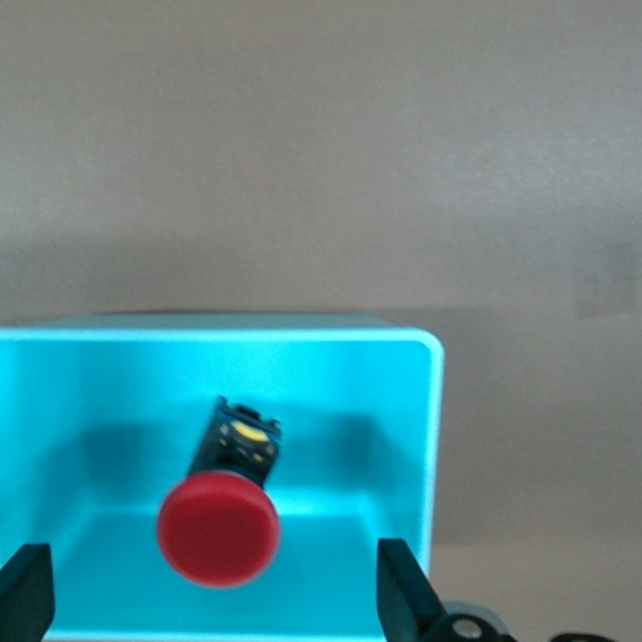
Query: Compute the depth of the red button at (217, 525) in camera coordinates.
[a] 32.0 centimeters
[b] 61.8 centimeters
[c] 16.5 centimeters
Result: [c]
Query: What is the two-direction offset between the gripper axis and the red button at (217, 525) in cm?
Result: left by 0.0 centimeters; up by 0.8 centimeters
